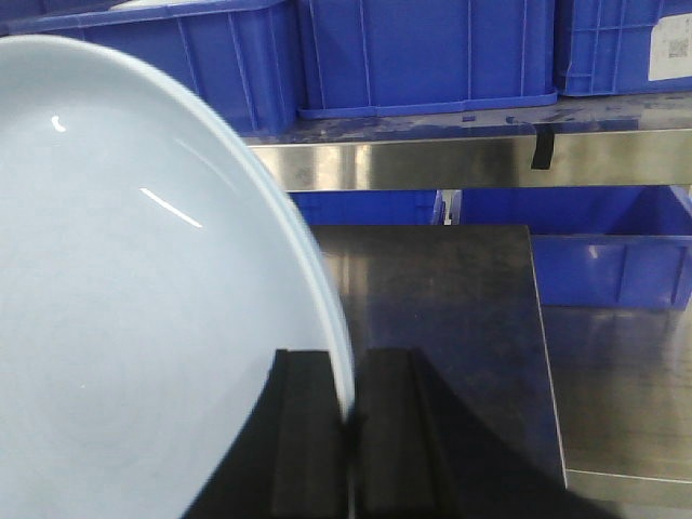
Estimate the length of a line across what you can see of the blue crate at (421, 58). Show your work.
True span ≈ 32.3 cm
Opposite edges: (304, 59), (552, 57)
Apparent span = √((552 − 304)² + (59 − 57)²) = 248 px
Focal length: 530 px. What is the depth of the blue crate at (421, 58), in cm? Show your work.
Depth = focal length × true span / apparent span = 530 × 32.3 / 248 = 69.0 cm
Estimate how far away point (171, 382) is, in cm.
14.9
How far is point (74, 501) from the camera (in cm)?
15.6
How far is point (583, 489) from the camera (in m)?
0.76
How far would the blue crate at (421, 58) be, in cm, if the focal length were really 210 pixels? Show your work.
Depth = focal length × true span / apparent span = 210 × 32.3 / 248 = 27.4 cm
